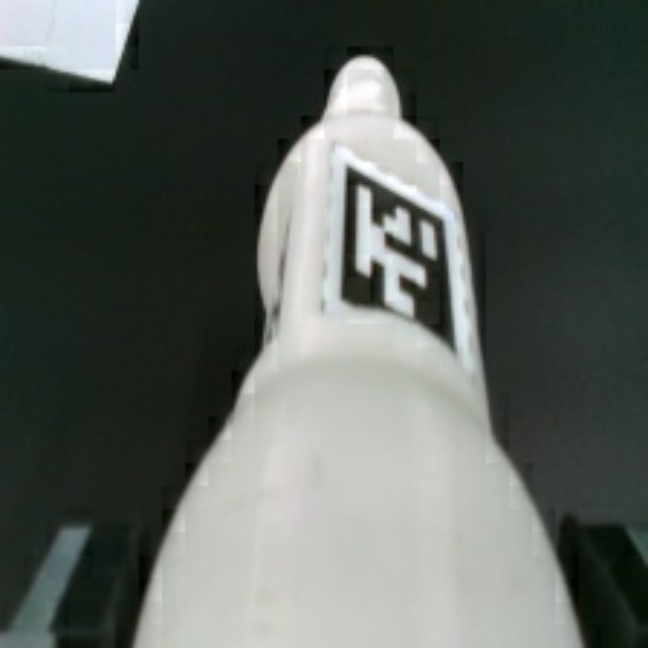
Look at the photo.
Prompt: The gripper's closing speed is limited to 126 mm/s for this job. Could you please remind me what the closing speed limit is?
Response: The closing speed is limited to 126 mm/s.

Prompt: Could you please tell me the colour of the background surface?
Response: Black or very dark grey

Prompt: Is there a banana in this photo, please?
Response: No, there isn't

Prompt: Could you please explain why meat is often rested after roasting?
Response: Resting lets the juices settle back through the meat, so less is lost when it is carved.

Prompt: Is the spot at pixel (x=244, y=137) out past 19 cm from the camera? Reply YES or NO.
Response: NO

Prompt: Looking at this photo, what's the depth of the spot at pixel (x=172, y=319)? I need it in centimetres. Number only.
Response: 12.0

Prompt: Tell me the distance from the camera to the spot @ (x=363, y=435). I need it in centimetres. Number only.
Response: 4.9

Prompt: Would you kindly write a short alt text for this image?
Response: A smooth, pale, rounded object carrying a square pattern tag, seen close up against a dark surface.

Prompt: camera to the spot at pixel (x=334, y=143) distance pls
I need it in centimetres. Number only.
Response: 8.5

